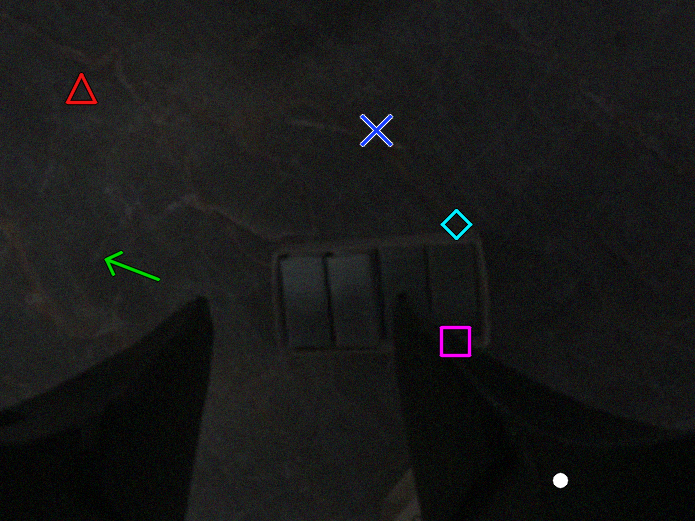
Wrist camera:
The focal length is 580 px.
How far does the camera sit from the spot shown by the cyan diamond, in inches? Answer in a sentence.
From the lens, the spot shown by the cyan diamond is about 6.4 in away.
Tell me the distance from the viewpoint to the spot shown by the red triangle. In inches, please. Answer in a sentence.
The distance from the camera to the spot shown by the red triangle is 6.5 in.
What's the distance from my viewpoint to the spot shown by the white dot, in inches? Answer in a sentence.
The distance from the camera to the spot shown by the white dot comes out to 2.2 in.
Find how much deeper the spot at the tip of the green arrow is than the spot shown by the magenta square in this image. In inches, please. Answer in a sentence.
Behind the spot shown by the magenta square, at a greater camera distance, sits the spot at the tip of the green arrow, by 2.4 in.
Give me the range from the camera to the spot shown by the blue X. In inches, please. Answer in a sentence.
From where the picture was taken, the spot shown by the blue X is about 6.3 in away.
